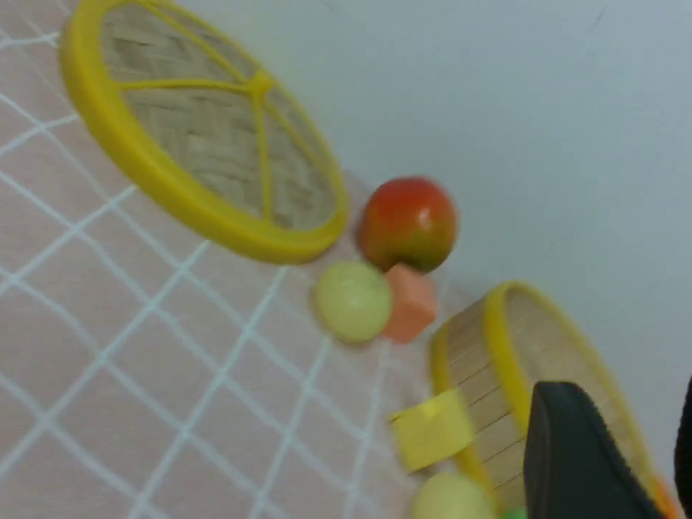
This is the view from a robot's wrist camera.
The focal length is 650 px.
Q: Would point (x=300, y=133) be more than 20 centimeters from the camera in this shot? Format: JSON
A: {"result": true}
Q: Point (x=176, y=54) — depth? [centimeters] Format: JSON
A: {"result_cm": 41.5}
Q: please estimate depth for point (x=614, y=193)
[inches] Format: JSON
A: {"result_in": 21.8}
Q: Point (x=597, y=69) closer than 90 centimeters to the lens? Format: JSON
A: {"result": true}
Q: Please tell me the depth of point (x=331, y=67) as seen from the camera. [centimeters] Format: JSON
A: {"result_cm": 54.1}
